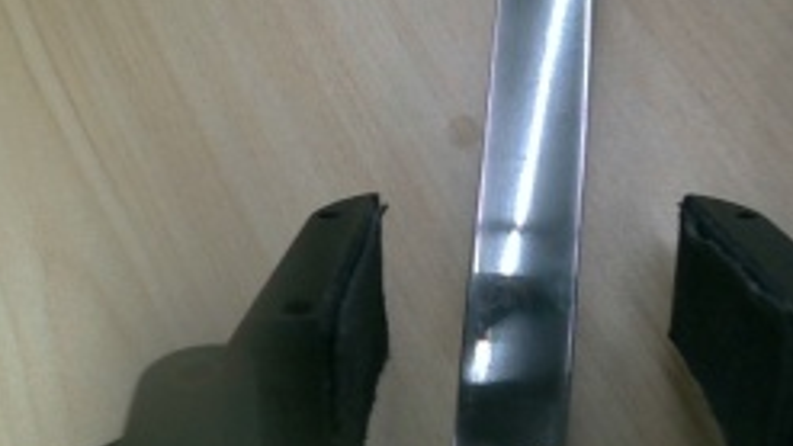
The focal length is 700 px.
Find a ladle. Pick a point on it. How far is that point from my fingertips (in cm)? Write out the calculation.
Where the fingertips would meet: pixel (526, 245), depth ~ 11.2 cm
Ladle: pixel (528, 190), depth ~ 11.8 cm
Forward = object depth - fingertip depth = 11.8 - 11.2 = 0.6 cm
Right of the fingertips ~ 0.1 cm
Down from the fingertips ~ -0.9 cm
Total distance = sqrt(forward**2 + right**2 + down**2) = sqrt(0.6**2 + 0.1**2 + (-0.9)**2) = 1.1 cm
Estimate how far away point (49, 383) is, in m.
0.126
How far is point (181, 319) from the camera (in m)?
0.126
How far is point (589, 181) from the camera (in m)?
0.124
